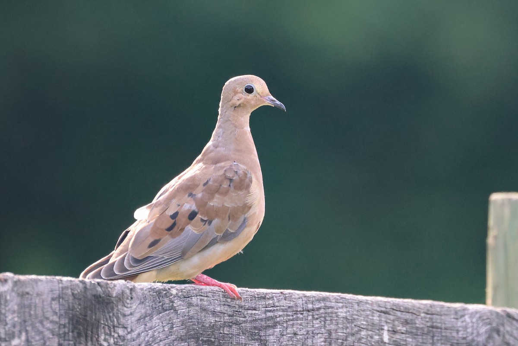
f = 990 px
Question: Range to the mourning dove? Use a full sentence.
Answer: Along the camera's viewing axis, the mourning dove is 70.8 cm out.

